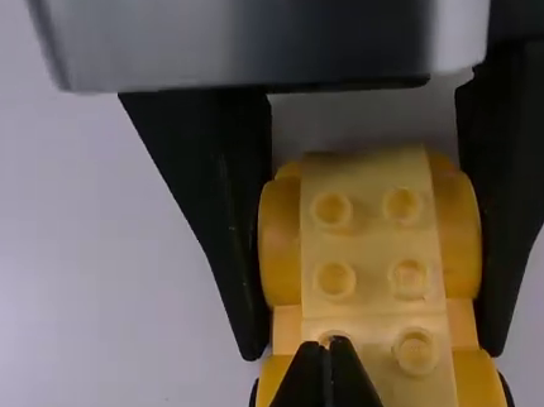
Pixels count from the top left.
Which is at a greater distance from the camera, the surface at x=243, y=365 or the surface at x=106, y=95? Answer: The farther one is the surface at x=106, y=95.
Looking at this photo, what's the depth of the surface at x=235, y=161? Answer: Close to 111 mm.
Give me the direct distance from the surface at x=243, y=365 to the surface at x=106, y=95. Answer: Close to 111 mm.
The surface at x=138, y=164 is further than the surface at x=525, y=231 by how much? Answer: Around 77 mm deeper.
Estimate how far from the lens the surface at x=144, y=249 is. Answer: About 163 mm from the camera.
